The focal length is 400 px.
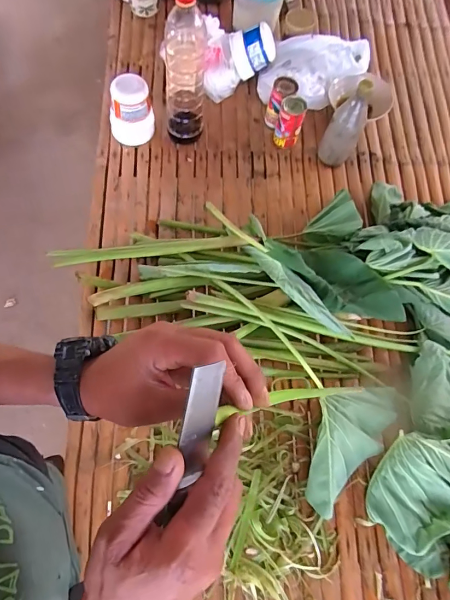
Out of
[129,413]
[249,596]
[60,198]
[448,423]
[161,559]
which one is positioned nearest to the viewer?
[161,559]

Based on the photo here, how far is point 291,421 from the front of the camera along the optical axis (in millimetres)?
674

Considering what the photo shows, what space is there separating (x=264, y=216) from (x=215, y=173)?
5.84 inches

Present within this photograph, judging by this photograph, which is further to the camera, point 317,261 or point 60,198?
point 60,198

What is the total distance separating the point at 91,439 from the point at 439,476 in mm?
549

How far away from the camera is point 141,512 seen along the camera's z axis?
0.227 m

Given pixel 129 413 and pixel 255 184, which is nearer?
pixel 129 413

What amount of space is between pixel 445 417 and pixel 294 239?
1.405 feet

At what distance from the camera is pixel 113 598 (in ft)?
0.703

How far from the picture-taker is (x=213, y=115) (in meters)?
0.987

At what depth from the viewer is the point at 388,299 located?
0.758m

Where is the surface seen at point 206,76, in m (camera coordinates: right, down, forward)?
(-0.047, -0.471, 0.967)

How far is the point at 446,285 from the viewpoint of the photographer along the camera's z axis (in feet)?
2.612

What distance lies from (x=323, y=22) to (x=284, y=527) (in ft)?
4.007

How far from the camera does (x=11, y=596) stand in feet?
0.901

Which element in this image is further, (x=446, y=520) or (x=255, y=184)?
(x=255, y=184)

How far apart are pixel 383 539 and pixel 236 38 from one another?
103.3cm

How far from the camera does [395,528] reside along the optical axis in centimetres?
60.2

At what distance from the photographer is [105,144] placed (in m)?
0.929

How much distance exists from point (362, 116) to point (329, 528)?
762mm

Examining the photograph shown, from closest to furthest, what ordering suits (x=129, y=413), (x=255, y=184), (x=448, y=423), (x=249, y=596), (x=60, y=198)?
1. (x=129, y=413)
2. (x=249, y=596)
3. (x=448, y=423)
4. (x=255, y=184)
5. (x=60, y=198)

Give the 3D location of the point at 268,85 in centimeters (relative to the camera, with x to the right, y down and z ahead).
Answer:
(8.8, -46.1, 99.2)

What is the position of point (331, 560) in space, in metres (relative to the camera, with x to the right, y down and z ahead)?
(0.165, 0.411, 0.587)
